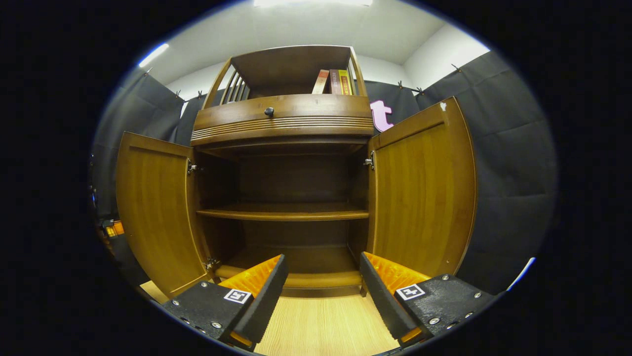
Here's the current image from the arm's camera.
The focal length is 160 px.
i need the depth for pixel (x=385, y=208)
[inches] 13.2 in.
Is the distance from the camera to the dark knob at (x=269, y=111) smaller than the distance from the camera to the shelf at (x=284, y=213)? Yes.
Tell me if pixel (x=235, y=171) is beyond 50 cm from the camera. Yes.
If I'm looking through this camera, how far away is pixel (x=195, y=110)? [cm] 89.2 cm.
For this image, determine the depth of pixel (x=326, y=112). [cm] 40.6 cm.
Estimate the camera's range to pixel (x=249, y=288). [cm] 8.1 cm.
